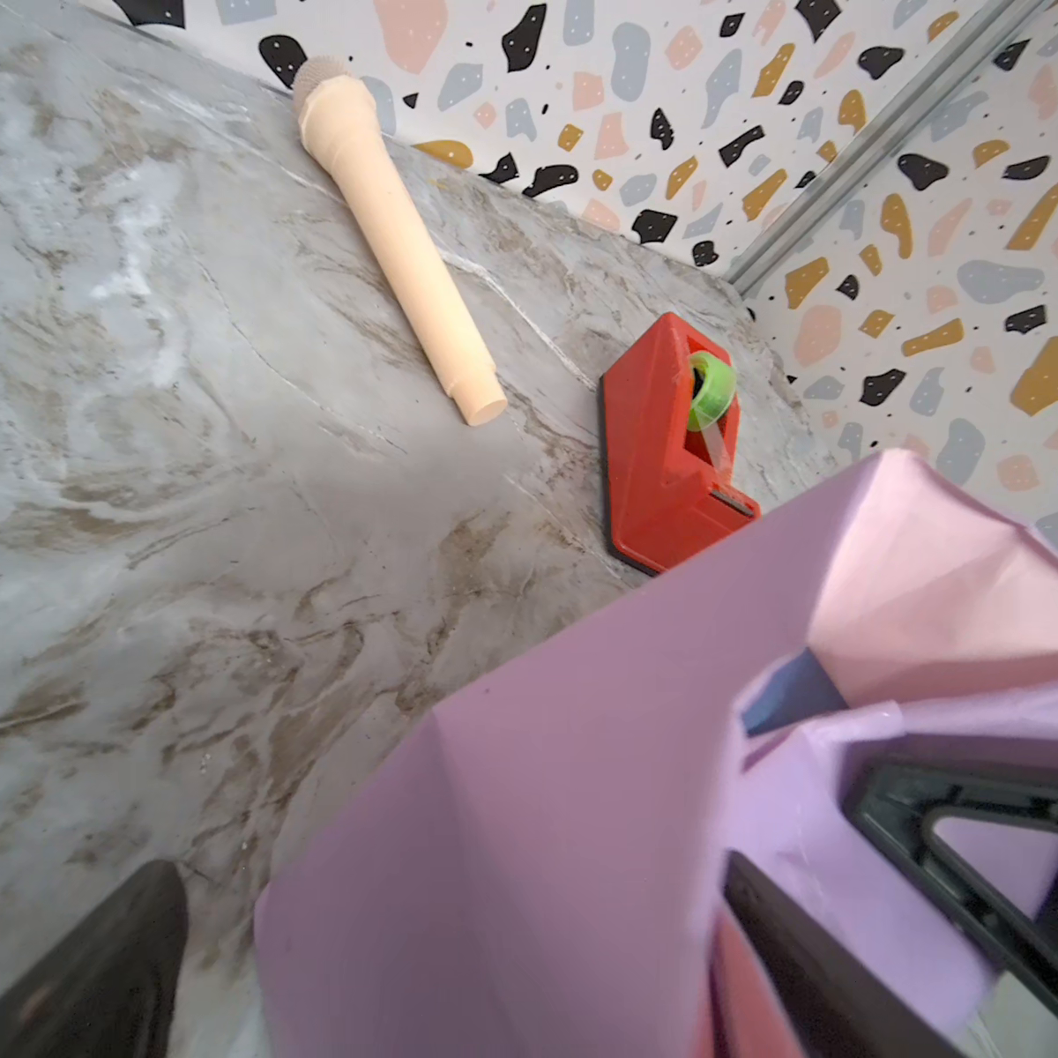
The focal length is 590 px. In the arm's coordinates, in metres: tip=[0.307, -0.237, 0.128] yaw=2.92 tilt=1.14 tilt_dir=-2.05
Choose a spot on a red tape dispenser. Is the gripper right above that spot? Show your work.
Red tape dispenser: at (678, 504)
Spot straight below the gripper: (260, 947)
Offset right in the picture ≈ 0.179 m
Offset up in the picture ≈ 0.191 m
Picture right, in the arm's axes = (cos(yaw), sin(yaw)) = (cos(2.92), sin(2.92)) = (-0.976, 0.220)
Picture up, in the arm's axes = (-sin(yaw), cos(yaw)) = (-0.220, -0.976)
Move = offset right × picture right + offset up × picture up = 0.179 × (-0.976, 0.220) + 0.191 × (-0.220, -0.976) = (-0.217, -0.147) m
Target = tip + move = (0.307, -0.237) + (-0.217, -0.147) = (0.090, -0.384) m
Length of the move = √((-0.217)² + (-0.147)²) = 0.262 m
Lined up (within 0.02 m)? 0.262 ≥ 0.02, so no
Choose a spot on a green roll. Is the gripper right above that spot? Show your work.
Green roll: at (713, 376)
Spot straight below the gripper: (260, 947)
Offset right in the picture ≈ 0.202 m
Offset up in the picture ≈ 0.270 m
Picture right, in the arm's axes = (cos(yaw), sin(yaw)) = (cos(2.92), sin(2.92)) = (-0.976, 0.220)
Picture up, in the arm's axes = (-sin(yaw), cos(yaw)) = (-0.220, -0.976)
Move = offset right × picture right + offset up × picture up = 0.202 × (-0.976, 0.220) + 0.270 × (-0.220, -0.976) = (-0.257, -0.219) m
Target = tip + move = (0.307, -0.237) + (-0.257, -0.219) = (0.050, -0.456) m
Length of the move = √((-0.257)² + (-0.219)²) = 0.338 m
Lined up (within 0.02 m)? 0.338 ≥ 0.02, so no
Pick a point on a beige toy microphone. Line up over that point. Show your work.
Beige toy microphone: at (331, 97)
Spot straight below the gripper: (260, 947)
Offset right in the picture ≈ -0.039 m (measured in the arm's xy plane; from this camera angle, the point appears right of the landing spot)
Offset up in the picture ≈ 0.392 m
Picture right, in the arm's axes = (cos(yaw), sin(yaw)) = (cos(2.92), sin(2.92)) = (-0.976, 0.220)
Picture up, in the arm's axes = (-sin(yaw), cos(yaw)) = (-0.220, -0.976)
Move = offset right × picture right + offset up × picture up = -0.039 × (-0.976, 0.220) + 0.392 × (-0.220, -0.976) = (-0.048, -0.391) m
Target = tip + move = (0.307, -0.237) + (-0.048, -0.391) = (0.259, -0.628) m
Length of the move = √((-0.048)² + (-0.391)²) = 0.394 m
Lined up already (within 0.02 m)? 0.394 ≥ 0.02, so no
